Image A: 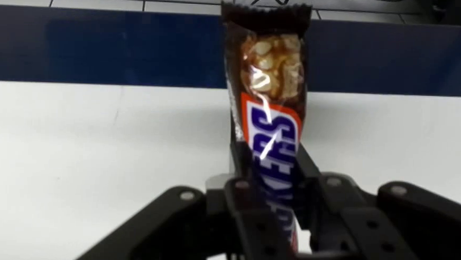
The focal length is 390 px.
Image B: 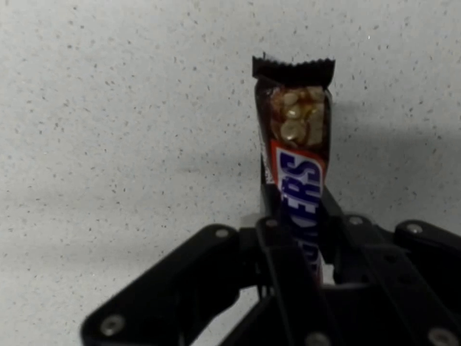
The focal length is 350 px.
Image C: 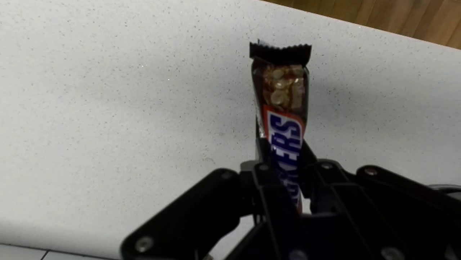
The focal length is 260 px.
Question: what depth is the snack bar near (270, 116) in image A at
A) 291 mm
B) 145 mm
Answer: B) 145 mm

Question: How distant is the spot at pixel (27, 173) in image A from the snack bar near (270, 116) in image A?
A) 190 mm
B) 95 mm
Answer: A) 190 mm

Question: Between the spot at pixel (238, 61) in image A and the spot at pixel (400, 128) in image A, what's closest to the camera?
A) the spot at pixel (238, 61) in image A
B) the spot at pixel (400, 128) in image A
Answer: A) the spot at pixel (238, 61) in image A

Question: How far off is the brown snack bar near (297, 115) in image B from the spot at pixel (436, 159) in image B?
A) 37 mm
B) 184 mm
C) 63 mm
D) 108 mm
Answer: B) 184 mm

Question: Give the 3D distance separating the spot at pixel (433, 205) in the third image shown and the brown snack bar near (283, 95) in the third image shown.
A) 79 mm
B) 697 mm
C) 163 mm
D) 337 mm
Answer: A) 79 mm

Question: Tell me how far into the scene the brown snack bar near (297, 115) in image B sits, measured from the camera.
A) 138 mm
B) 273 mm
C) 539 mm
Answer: A) 138 mm

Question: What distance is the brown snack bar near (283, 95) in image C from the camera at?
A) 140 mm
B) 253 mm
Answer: A) 140 mm

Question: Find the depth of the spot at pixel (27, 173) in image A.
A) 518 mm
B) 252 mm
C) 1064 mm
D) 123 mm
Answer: B) 252 mm

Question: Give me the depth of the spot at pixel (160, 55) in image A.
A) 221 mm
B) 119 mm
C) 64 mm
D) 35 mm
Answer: A) 221 mm

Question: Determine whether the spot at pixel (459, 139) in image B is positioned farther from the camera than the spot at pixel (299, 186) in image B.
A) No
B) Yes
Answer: B) Yes

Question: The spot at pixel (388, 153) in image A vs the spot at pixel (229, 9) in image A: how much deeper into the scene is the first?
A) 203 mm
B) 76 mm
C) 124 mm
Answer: C) 124 mm

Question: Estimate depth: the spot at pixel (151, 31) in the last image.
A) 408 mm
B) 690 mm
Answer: A) 408 mm

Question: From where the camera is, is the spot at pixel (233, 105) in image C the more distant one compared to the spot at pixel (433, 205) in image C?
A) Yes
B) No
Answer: A) Yes

